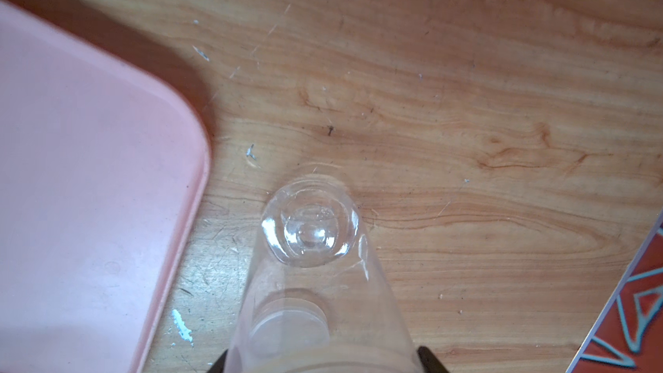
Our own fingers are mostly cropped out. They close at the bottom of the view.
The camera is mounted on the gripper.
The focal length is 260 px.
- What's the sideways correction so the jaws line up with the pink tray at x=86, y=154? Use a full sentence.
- Taken left-right from the claw, the pink tray at x=86, y=154 is located 12.6 centimeters to the left.
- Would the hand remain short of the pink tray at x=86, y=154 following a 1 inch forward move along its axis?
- Yep
